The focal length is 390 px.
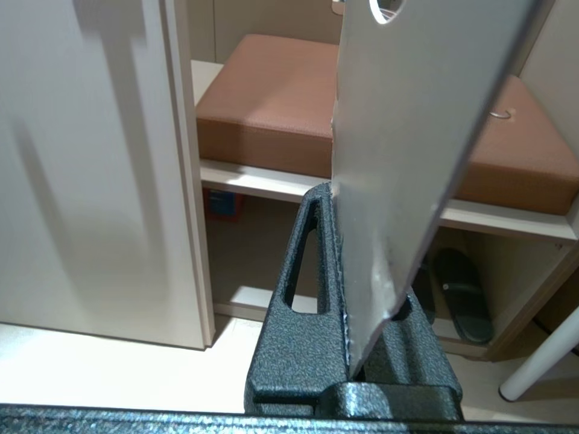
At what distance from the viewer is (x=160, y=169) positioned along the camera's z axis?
1.836 feet

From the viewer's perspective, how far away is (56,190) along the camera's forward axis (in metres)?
0.61

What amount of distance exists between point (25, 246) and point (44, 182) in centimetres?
18.0

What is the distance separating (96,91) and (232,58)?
412mm

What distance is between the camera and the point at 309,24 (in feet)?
3.10

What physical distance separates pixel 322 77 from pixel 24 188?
573 mm

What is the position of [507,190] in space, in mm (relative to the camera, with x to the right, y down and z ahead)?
(375, -45, 660)

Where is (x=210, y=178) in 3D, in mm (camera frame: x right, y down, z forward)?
(-138, -68, 684)

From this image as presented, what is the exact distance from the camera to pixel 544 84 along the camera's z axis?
0.82 meters

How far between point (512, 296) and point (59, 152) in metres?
0.87

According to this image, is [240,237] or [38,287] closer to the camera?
[38,287]

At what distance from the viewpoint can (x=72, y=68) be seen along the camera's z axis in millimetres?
472

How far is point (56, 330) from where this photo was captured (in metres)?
0.89

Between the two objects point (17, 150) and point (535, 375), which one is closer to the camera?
point (17, 150)

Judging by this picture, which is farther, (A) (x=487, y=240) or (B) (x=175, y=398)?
(A) (x=487, y=240)

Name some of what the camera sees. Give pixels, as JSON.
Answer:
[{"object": "sign", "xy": [403, 138]}]

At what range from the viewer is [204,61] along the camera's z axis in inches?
41.17

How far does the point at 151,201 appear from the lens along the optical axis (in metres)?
0.60
